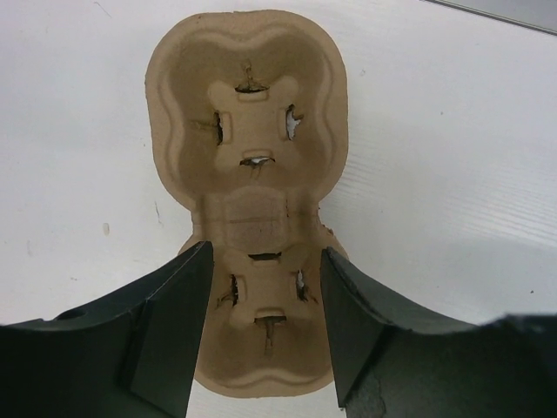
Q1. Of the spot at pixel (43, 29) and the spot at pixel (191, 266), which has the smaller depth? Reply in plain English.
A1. The spot at pixel (191, 266) is nearer the lens.

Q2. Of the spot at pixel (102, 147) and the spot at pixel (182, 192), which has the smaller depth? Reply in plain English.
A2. The spot at pixel (182, 192) is nearer the lens.

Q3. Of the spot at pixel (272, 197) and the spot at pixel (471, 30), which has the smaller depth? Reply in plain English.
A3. The spot at pixel (272, 197) is nearer the lens.

